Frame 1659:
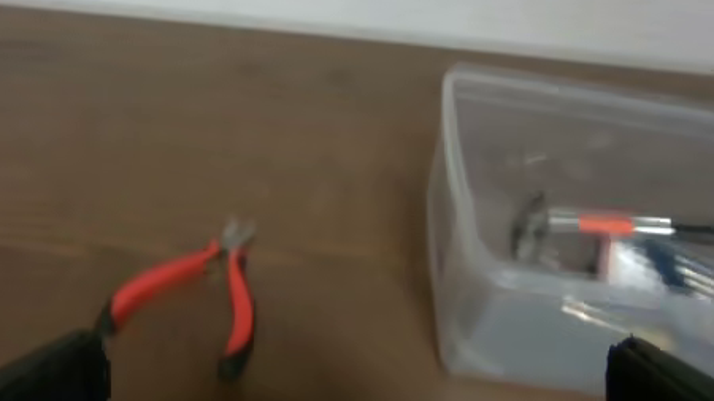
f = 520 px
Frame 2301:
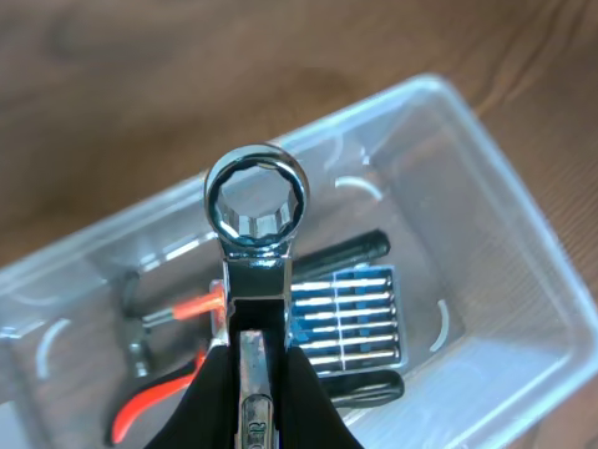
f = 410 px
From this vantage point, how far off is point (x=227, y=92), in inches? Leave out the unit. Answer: 12.6
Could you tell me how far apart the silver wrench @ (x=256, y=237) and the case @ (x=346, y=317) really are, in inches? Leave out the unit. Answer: 8.4
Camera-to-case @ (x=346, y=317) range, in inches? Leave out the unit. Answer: 11.1
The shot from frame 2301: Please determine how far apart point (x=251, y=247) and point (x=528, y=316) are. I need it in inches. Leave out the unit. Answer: 9.5
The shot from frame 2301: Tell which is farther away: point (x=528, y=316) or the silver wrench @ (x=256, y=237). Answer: point (x=528, y=316)
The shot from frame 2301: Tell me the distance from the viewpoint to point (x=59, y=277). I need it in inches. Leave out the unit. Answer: 7.7
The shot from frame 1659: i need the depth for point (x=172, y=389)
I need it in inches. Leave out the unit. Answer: 10.4
